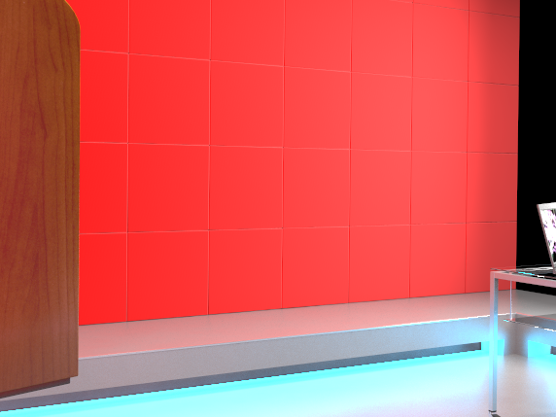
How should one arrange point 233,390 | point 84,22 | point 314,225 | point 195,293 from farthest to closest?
point 314,225, point 195,293, point 84,22, point 233,390

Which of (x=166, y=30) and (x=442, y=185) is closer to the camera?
(x=166, y=30)

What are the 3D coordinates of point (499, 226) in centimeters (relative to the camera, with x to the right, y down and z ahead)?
(161, 13, 624)

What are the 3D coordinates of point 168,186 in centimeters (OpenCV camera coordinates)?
(-63, -13, 495)

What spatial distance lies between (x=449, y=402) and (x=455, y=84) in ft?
8.57

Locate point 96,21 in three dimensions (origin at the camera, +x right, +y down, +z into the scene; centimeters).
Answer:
(-99, -102, 470)

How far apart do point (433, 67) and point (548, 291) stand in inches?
70.0

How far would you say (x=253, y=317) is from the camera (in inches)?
198

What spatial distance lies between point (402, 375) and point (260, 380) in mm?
777

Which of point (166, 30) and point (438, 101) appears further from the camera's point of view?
point (438, 101)

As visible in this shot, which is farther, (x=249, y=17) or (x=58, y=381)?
(x=249, y=17)

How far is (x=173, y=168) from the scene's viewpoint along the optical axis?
496 centimetres

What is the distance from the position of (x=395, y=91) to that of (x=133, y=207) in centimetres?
197

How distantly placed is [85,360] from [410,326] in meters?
1.86

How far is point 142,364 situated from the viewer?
407 cm

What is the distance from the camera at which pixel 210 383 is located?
4.47 m

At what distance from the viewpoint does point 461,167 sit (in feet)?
19.8

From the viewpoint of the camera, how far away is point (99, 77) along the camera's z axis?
186 inches

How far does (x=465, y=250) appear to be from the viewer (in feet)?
20.0

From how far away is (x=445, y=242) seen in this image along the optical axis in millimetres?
5992

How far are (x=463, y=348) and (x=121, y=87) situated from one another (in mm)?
2585

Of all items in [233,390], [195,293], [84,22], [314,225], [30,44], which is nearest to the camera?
[30,44]

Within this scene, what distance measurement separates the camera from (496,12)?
6.15 meters
